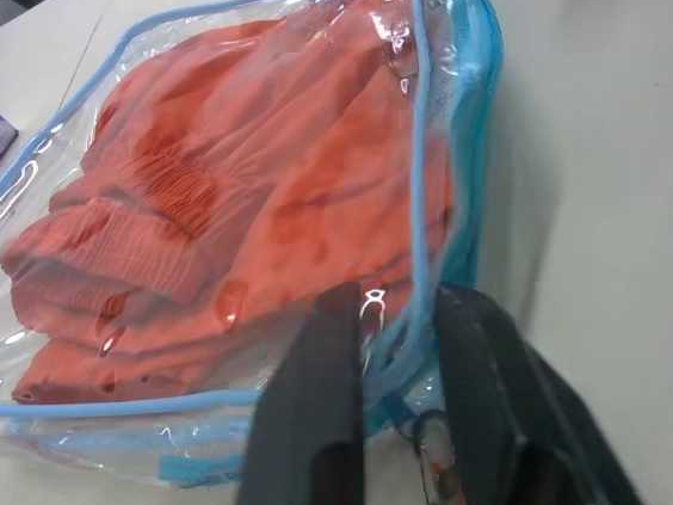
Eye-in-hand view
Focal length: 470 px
Input: Which has more distance from the camera: pixel (413, 246) or pixel (239, 290)?
Output: pixel (239, 290)
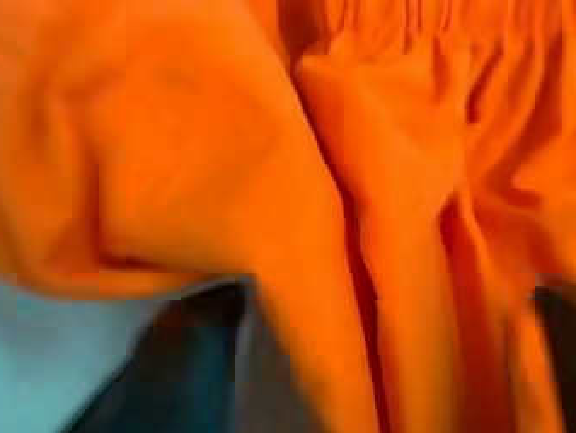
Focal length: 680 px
Input: Which has more distance from the camera: pixel (188, 94) or pixel (534, 16)?
Output: pixel (534, 16)
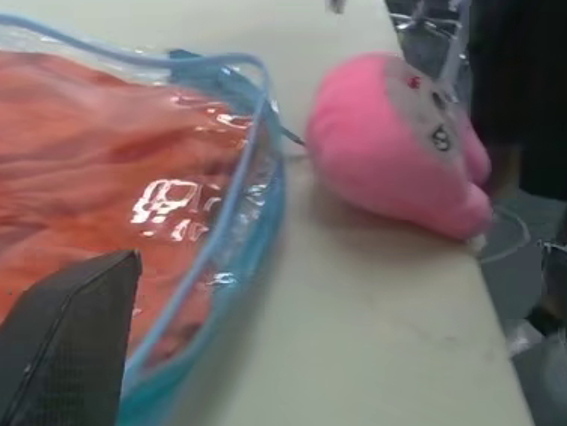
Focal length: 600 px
Input: Which has more distance from the camera: pixel (408, 374) or pixel (300, 253)?
Output: pixel (300, 253)
